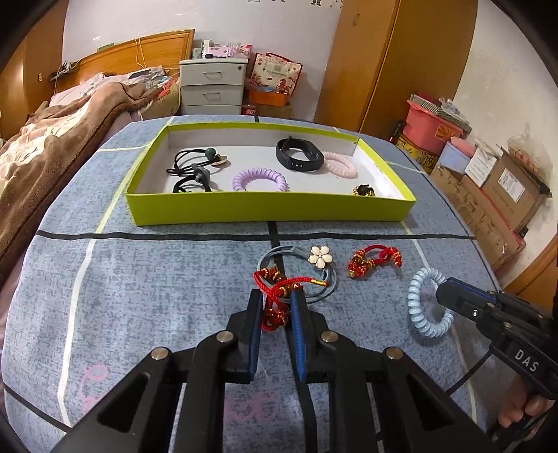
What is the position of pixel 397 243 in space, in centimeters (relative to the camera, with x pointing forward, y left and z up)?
(19.1, -12.2, -0.4)

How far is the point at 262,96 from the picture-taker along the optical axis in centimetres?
126.4

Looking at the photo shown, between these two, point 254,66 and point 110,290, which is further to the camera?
point 254,66

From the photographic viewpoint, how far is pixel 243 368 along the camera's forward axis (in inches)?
2.61

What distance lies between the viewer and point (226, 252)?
0.501 feet

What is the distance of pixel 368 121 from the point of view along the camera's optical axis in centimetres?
90.2

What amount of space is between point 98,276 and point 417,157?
3.971 feet

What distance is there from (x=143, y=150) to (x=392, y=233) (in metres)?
0.321

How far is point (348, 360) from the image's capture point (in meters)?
0.064

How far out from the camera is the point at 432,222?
231mm

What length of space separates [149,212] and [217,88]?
1.230 m

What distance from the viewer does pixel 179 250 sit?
0.147 meters

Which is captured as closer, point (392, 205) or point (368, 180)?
point (392, 205)

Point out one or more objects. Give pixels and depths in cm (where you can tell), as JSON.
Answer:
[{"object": "black wristband", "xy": [298, 159]}, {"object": "lime-green tray", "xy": [272, 211], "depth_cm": 16.9}, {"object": "purple spiral tie", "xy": [260, 179]}, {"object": "pink spiral tie", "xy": [340, 164]}, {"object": "blue patterned worktop", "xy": [140, 279], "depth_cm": 12.5}, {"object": "white flower charm", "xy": [321, 257], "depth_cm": 14.6}]

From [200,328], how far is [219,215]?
0.281ft

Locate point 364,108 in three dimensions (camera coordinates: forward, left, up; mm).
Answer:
(866, -449, 660)

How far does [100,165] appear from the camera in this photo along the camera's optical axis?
0.654ft

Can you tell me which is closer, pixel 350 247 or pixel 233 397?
pixel 233 397
